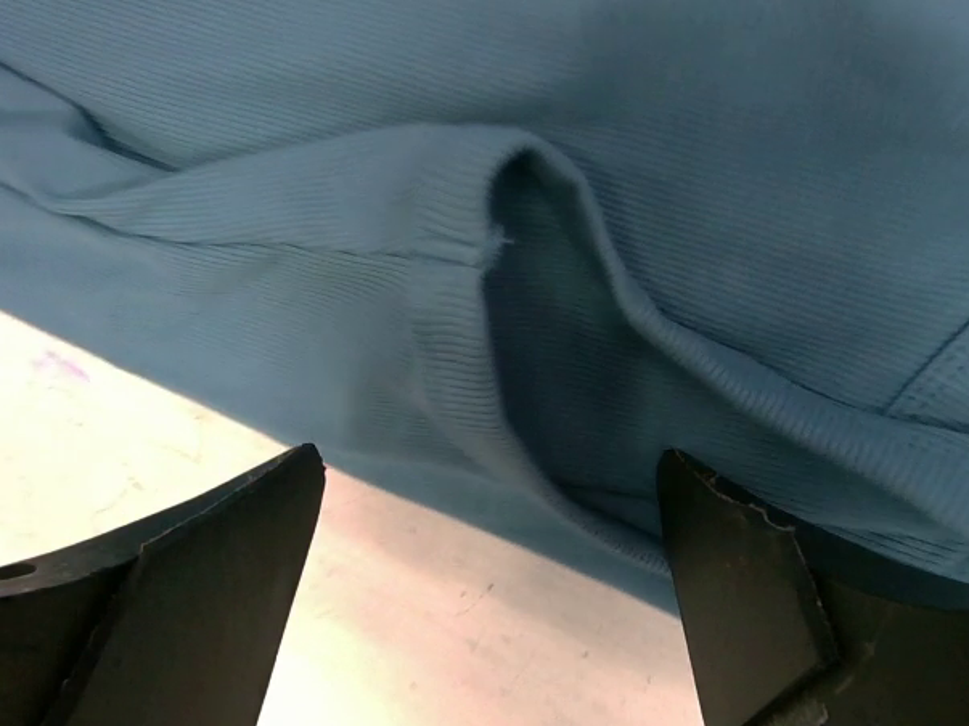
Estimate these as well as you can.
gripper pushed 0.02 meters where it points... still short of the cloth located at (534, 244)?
yep
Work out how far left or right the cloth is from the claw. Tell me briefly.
Roughly 0.011 meters to the right for the cloth.
